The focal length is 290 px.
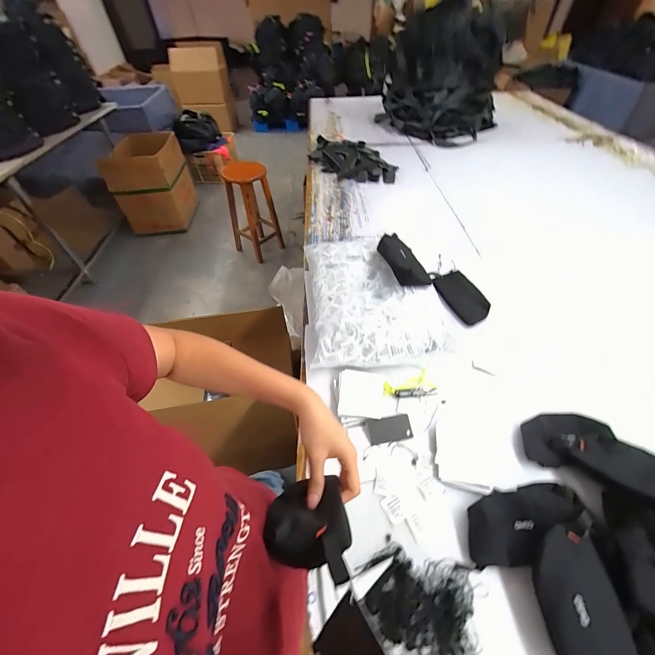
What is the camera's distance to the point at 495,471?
54.5 centimetres

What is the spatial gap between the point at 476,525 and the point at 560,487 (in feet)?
0.524

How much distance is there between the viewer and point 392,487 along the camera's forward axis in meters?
0.532

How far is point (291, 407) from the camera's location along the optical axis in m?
0.367

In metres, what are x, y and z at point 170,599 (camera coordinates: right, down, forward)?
(-0.096, 0.167, 0.178)

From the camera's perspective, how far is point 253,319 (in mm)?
1098

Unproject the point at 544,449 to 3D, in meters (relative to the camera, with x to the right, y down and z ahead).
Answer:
(0.416, 0.234, 0.556)

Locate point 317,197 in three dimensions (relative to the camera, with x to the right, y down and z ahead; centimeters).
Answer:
(-4.7, -59.1, 132.1)

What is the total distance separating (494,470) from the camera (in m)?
0.546

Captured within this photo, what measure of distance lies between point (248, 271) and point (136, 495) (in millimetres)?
2093

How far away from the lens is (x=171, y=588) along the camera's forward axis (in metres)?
0.180

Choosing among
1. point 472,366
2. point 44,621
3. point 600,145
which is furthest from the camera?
point 600,145

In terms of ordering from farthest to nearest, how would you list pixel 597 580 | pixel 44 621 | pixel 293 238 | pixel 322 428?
pixel 293 238 → pixel 597 580 → pixel 322 428 → pixel 44 621

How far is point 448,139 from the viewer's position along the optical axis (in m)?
1.883

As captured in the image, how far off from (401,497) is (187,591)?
0.423m

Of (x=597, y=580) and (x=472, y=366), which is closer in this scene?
(x=597, y=580)

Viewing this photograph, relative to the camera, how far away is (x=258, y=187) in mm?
2543

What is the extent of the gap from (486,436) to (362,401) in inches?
10.26

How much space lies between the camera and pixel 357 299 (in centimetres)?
73.2

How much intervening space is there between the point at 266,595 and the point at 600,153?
2536 millimetres

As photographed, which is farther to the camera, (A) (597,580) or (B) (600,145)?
(B) (600,145)

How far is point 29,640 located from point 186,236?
271.7cm

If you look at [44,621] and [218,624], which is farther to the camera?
[218,624]
